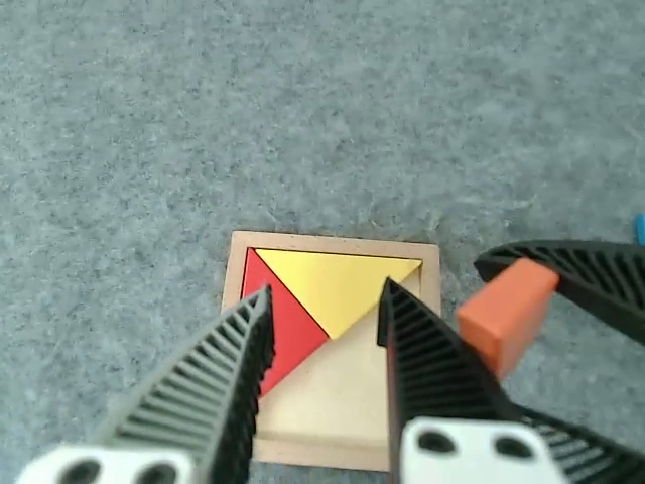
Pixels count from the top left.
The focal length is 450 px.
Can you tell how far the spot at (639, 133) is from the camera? 12.0 inches
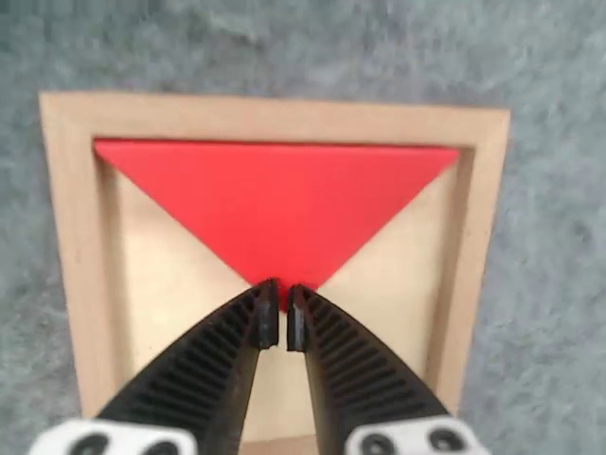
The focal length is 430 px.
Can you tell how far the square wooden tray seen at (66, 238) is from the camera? 4.4 inches
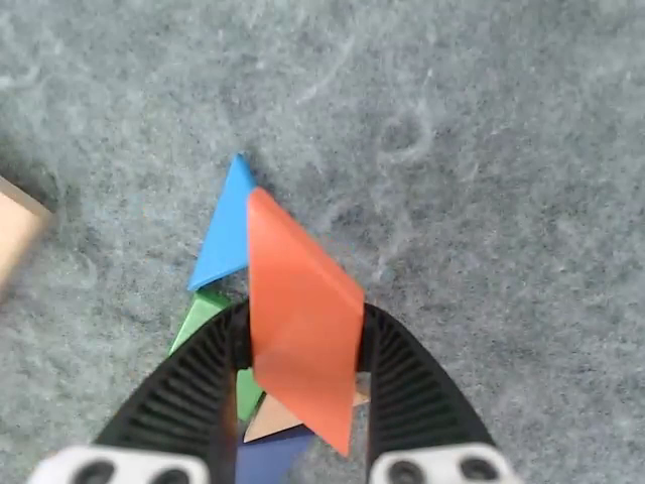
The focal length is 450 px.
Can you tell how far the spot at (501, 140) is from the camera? 6.0 inches
